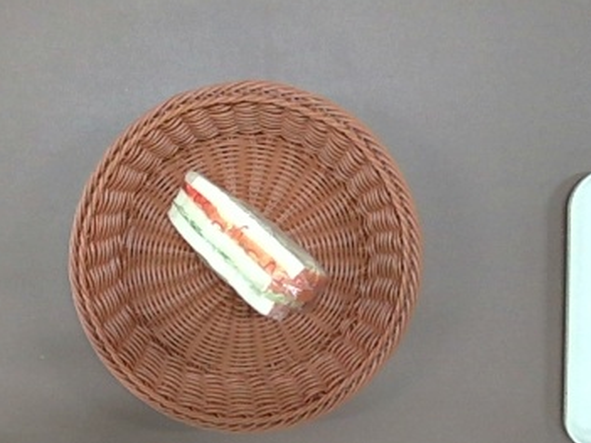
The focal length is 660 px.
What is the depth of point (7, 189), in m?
0.590
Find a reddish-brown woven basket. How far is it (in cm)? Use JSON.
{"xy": [219, 366], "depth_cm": 60.5}
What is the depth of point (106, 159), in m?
0.528
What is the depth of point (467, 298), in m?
0.605
